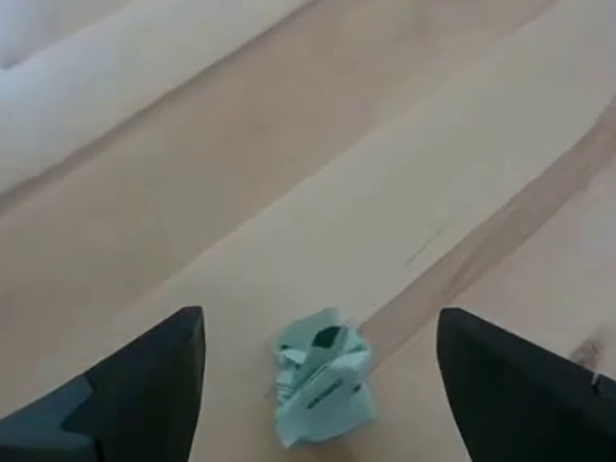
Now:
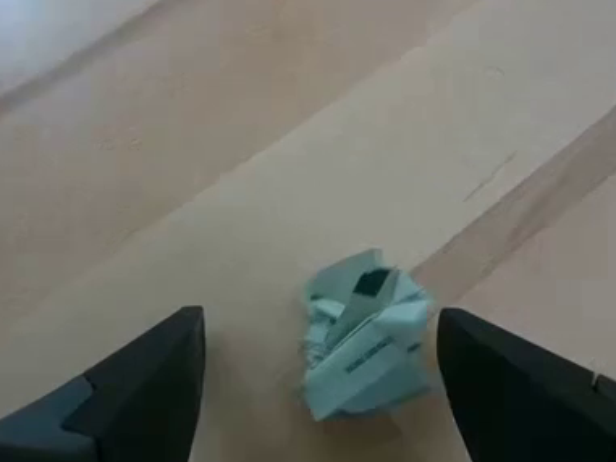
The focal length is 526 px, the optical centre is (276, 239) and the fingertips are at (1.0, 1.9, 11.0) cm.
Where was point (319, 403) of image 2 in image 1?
[287, 432]
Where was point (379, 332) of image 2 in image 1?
[332, 376]
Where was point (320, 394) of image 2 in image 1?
[288, 426]
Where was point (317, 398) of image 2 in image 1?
[286, 429]
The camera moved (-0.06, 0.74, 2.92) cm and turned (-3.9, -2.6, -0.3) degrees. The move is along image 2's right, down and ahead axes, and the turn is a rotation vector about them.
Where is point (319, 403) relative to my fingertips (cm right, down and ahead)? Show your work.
Match in image 1: (287, 432)
Lens distortion: small, but the parallax is too slight for a reliable depth
Depth ~ 10.5 cm
Right of the camera = (x - centre x) * depth / focal length = (319 - 276) * 10.5 / 526 = 0.9 cm
Down from the camera = (y - centre y) * depth / focal length = (403 - 239) * 10.5 / 526 = 3.3 cm
From the fingertips = (right, down, depth) - fingertips = (0.9, 3.3, 10.5) - (1.0, 1.9, 11.0) = (-0.1, 1.4, -0.5) cm
Between the fingers? maybe
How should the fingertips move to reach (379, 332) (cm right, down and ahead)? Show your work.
Match in image 1: (332, 376)
Lens distortion: small, but the parallax is too slight for a reliable depth
Depth ~ 10.1 cm
Right of the camera = (x - centre x) * depth / focal length = (379 - 276) * 10.1 / 526 = 2.0 cm
Down from the camera = (y - centre y) * depth / focal length = (332 - 239) * 10.1 / 526 = 1.8 cm
From the fingertips = (right, down, depth) - fingertips = (2.0, 1.8, 10.1) - (1.0, 1.9, 11.0) = (1.0, -0.1, -0.9) cm
Between the fingers? yes
